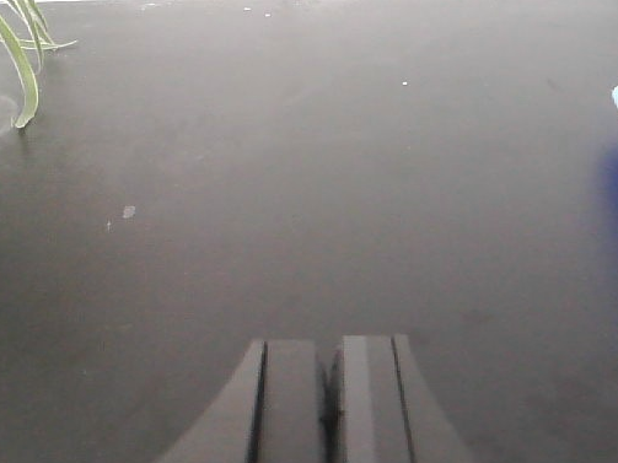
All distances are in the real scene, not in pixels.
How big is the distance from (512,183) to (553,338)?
138mm

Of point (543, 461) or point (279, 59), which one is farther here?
point (279, 59)

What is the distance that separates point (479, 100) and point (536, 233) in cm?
18.5

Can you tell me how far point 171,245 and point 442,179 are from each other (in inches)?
7.19

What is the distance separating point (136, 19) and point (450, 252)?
54.7cm

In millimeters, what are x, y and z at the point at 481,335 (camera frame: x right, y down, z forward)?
(83, 51, 291)

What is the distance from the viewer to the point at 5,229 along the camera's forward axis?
393mm

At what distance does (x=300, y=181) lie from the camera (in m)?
0.417

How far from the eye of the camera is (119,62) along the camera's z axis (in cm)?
62.0

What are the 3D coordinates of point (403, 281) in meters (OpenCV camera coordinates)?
(0.052, 0.027, 0.327)

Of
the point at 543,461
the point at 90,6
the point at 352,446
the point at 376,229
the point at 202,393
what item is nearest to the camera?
the point at 352,446

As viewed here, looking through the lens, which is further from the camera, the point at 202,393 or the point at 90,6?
the point at 90,6

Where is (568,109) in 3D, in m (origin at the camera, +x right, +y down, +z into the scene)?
(0.205, -0.096, 0.474)

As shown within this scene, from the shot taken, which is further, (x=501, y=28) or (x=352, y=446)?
(x=501, y=28)

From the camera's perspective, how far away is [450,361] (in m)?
0.280

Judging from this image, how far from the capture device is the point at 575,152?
1.379 feet

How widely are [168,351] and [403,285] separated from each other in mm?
125

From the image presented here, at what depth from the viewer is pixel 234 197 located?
40.6cm

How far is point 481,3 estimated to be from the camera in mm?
705

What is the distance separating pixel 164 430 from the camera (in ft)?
0.862

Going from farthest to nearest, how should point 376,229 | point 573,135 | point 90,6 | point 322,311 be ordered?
point 90,6 → point 573,135 → point 376,229 → point 322,311

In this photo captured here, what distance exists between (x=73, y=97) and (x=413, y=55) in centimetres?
32.0

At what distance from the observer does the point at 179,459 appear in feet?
0.260
